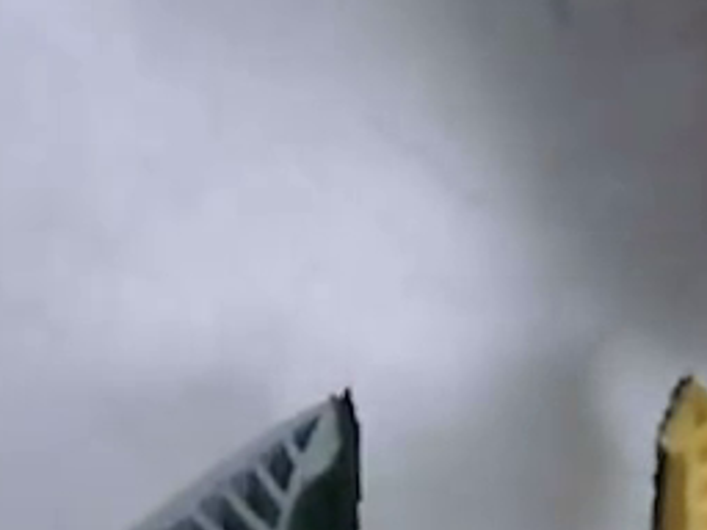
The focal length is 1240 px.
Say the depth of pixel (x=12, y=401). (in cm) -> I'd estimate 17 cm.
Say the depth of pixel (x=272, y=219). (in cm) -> I'd estimate 16 cm.
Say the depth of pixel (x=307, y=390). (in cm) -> I'd estimate 16 cm.
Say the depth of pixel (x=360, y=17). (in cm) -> I'd estimate 17 cm.
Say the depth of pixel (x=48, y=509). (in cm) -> I'd estimate 16 cm.
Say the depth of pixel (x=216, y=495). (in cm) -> I'd estimate 11 cm.
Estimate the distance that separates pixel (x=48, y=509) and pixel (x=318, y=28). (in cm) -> approx 7 cm
